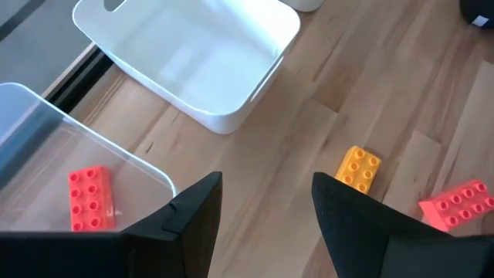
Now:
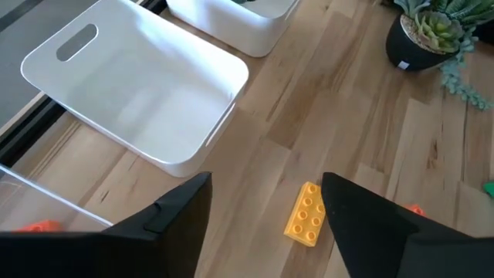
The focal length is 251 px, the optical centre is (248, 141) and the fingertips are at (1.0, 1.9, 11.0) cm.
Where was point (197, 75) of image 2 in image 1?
[241, 30]
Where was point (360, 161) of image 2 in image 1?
[415, 129]
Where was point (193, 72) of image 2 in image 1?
[238, 27]
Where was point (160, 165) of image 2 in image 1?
[202, 121]
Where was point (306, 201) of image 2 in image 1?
[351, 166]
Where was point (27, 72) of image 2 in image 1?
[78, 20]
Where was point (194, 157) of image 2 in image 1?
[238, 111]
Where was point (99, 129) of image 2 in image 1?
[143, 81]
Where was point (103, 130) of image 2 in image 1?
[149, 82]
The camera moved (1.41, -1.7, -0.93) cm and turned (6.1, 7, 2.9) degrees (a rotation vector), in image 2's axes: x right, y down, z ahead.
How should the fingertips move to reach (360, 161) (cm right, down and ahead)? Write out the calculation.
Match in image 1: (415, 129)
Lens distortion: small
Corrected for the turn = (415, 129) rotated by (-6.1, -7, -2.9) degrees = (374, 149)
Shift in x = 374 − 360 = 14 px
Pixels from centre = 374 − 248 = 126 px
Depth = (focal length × move right − pixels from centre × move ahead) ÷ shift = (251 × 1.41 − 126 × (-0.93)) ÷ 14 = (353.91 − (-117.18)) ÷ 14 = 471.09 ÷ 14 = 33.6 cm
Right of the camera = (x − centre x) × depth ÷ focal length = (360 − 248) × 33.6 ÷ 251 = 15.0 cm
Down from the camera = (y − centre y) × depth ÷ focal length = (161 − 141) × 33.6 ÷ 251 = 2.7 cm
Offset = (right, down, depth) − fingertips = (15.0, 2.7, 33.6) − (1.0, 1.9, 11.0) = (14.0, 0.8, 22.6) cm
Would the fingertips close on that exact spot? no
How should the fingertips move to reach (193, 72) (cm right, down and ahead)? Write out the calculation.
Match in image 1: (238, 27)
Lens distortion: small, but the shift is too small to rely on once the turn is undone
Depth by eye ≈ 32.9 cm
Right of the camera = (x − centre x) × depth ÷ focal length = (193 − 248) × 32.9 ÷ 251 = -7.2 cm
Down from the camera = (y − centre y) × depth ÷ focal length = (72 − 141) × 32.9 ÷ 251 = -9.0 cm
Offset = (right, down, depth) − fingertips = (-7.2, -9.0, 32.9) − (1.0, 1.9, 11.0) = (-8.2, -10.9, 21.9) cm
Would the fingertips close on that exact spot? no
